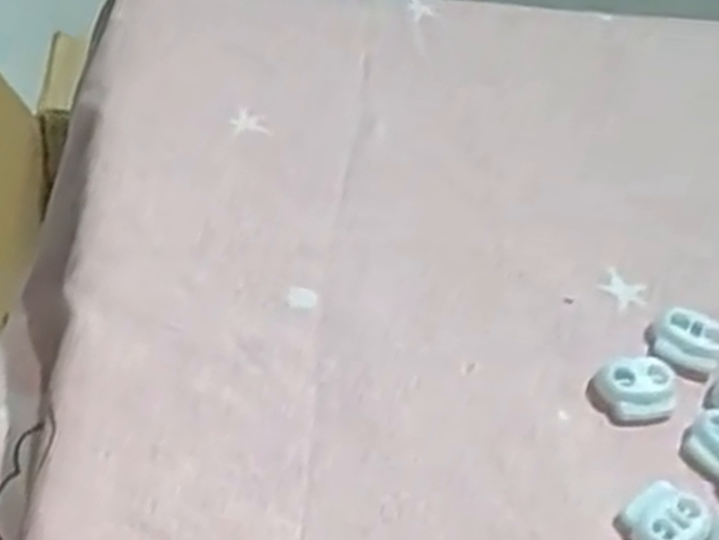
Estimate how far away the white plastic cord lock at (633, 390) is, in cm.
29.3
